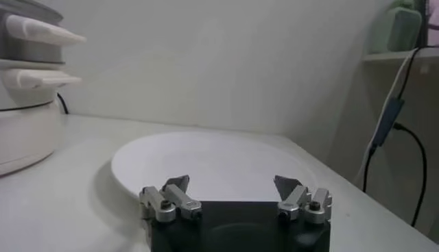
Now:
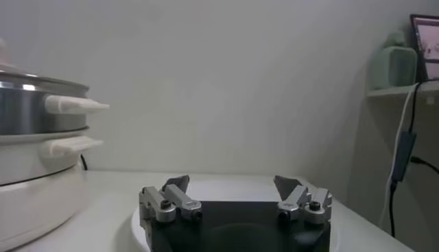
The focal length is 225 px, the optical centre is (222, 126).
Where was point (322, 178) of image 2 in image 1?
[306, 139]
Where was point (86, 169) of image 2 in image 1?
[66, 113]
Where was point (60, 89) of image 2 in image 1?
[25, 9]
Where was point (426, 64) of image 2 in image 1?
[429, 29]
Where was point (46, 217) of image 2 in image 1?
[20, 152]
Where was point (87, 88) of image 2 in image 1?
[60, 17]
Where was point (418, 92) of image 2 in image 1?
[414, 58]
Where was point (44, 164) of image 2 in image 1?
[12, 96]
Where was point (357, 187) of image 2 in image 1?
[338, 150]
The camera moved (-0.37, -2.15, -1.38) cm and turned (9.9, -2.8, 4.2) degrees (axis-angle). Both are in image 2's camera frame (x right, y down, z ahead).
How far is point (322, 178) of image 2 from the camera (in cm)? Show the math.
In image 1: (306, 139)
Lens distortion: small
Without the rotation = (306, 139) rotated by (-9.9, 2.8, -4.2) degrees = (323, 172)
Shift in y = 172 - 178 = -6 px, too small to triangulate
Estimated depth: about 71.7 cm
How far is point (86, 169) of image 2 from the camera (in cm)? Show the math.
In image 1: (66, 113)
Lens distortion: small
Without the rotation = (66, 113) rotated by (-9.9, 2.8, -4.2) degrees = (81, 163)
Shift in y = 163 - 169 = -6 px, too small to triangulate
Estimated depth: about 64.3 cm
